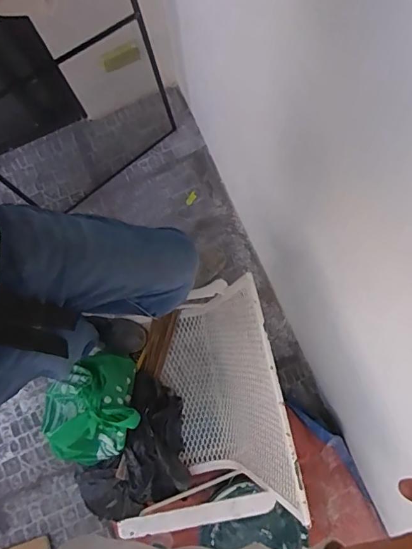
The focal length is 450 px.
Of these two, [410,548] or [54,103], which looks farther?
[54,103]

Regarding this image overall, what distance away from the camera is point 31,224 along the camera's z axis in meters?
0.606

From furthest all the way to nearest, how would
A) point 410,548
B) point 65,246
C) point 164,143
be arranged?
point 164,143 → point 65,246 → point 410,548

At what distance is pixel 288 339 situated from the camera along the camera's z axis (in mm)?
1634

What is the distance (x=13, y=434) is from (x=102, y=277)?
1.274 meters

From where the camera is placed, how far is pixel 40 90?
4.824ft

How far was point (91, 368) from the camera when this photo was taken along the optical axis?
1.214 meters

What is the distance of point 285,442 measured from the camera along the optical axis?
0.945m

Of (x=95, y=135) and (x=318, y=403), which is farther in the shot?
(x=95, y=135)

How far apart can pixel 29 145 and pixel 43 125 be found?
0.400ft

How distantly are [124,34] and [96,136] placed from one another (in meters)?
0.465

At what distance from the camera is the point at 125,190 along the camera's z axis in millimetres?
1739

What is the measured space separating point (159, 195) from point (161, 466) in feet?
3.180

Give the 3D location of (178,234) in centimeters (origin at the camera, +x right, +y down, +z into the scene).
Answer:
(-4.4, -6.3, 72.5)

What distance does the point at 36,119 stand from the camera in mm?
1629

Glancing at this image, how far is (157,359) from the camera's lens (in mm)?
1339

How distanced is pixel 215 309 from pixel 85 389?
0.408 m

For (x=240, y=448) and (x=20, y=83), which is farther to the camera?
(x=20, y=83)

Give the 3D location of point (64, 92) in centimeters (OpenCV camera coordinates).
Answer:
(-48.5, -62.8, 154.9)

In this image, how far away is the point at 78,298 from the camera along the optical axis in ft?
2.301

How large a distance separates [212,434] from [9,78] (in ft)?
3.955

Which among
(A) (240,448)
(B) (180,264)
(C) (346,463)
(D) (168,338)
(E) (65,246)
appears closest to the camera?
(E) (65,246)

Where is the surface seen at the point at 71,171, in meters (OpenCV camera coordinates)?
(-0.523, -0.401, 1.758)
